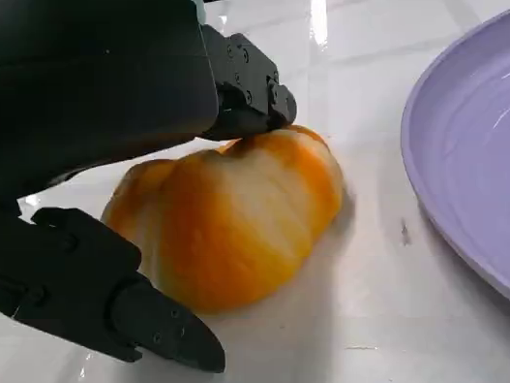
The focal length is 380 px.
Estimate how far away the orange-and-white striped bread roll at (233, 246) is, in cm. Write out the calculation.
Actual span ≈ 5.6 cm
Edges: (210, 149), (248, 305)
Span in pixels = √((248 - 210)² + (305 - 149)²) = 161 px
Depth = focal length × actual span / span in pixels = 380 × 5.6 / 161 = 13.2 cm
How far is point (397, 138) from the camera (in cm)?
18.2
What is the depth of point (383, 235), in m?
0.149
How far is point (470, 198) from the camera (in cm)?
14.2
